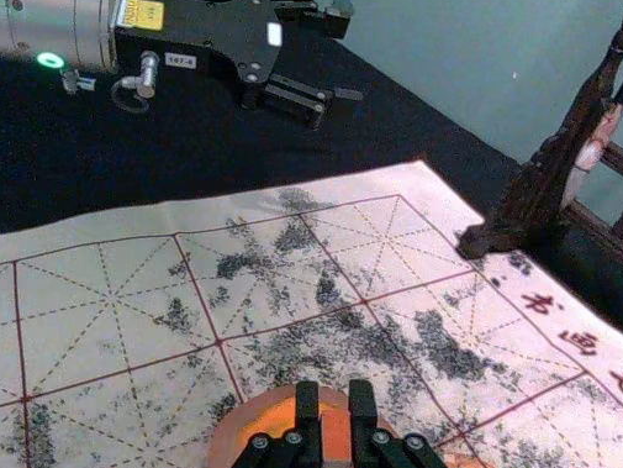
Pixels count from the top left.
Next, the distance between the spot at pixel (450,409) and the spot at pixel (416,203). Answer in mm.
Best guess: 196 mm.

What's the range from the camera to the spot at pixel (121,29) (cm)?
I'd estimate 27.3 cm.

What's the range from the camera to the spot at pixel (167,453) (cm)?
It's roughly 22.3 cm from the lens.

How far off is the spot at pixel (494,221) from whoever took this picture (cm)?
It's about 35.1 cm away.

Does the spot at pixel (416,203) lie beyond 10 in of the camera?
Yes

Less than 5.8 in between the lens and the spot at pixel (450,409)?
No

